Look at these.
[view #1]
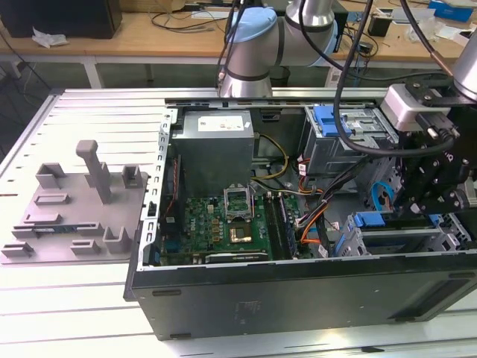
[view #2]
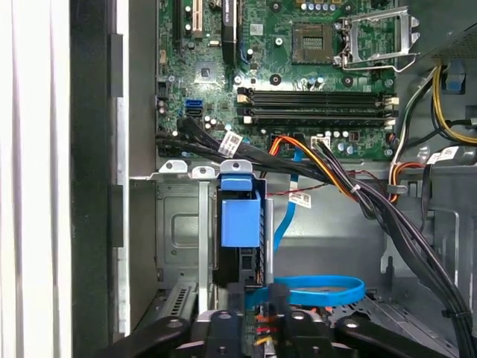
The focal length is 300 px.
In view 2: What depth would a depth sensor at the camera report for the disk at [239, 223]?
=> About 16.3 centimetres.
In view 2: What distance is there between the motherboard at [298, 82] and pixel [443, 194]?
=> About 16.8 centimetres.
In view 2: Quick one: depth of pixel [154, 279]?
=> About 29.0 centimetres.
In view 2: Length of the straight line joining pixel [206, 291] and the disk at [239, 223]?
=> About 4.4 centimetres.
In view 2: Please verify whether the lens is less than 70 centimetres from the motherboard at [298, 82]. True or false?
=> True.
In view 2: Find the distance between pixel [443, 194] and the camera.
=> About 23.7 centimetres.
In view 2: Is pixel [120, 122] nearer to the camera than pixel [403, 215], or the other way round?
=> Pixel [120, 122].
